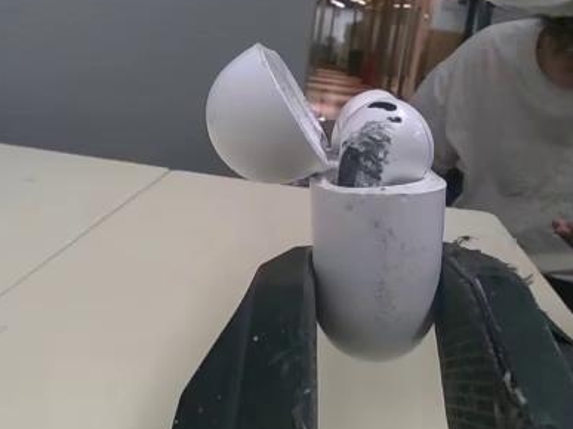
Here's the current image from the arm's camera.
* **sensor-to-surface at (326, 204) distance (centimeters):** 8.4
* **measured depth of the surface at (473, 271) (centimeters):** 8.0
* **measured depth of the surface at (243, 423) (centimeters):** 6.1
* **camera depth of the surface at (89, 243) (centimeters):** 46.1
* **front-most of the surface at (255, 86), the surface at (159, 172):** surface at (255, 86)
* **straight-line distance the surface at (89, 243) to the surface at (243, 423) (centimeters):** 42.6
